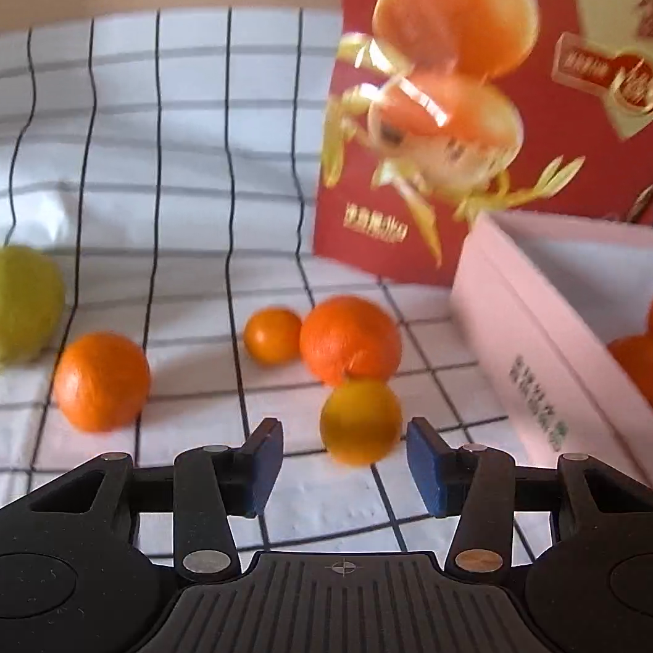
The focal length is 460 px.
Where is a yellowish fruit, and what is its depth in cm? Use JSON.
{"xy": [363, 414], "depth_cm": 16.0}
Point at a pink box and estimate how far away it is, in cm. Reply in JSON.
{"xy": [544, 289], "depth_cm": 17.8}
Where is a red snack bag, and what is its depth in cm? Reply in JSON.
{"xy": [520, 57], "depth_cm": 20.6}
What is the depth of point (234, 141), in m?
0.299
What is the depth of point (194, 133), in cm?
28.7
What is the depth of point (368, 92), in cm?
23.8
